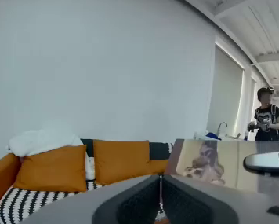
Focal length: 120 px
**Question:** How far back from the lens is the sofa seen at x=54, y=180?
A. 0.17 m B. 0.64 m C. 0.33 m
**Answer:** B.

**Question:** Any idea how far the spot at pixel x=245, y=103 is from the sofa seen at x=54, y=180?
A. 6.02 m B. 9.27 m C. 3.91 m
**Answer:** C.

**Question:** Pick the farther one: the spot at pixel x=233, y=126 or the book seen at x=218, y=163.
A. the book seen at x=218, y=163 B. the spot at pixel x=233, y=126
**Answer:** B.

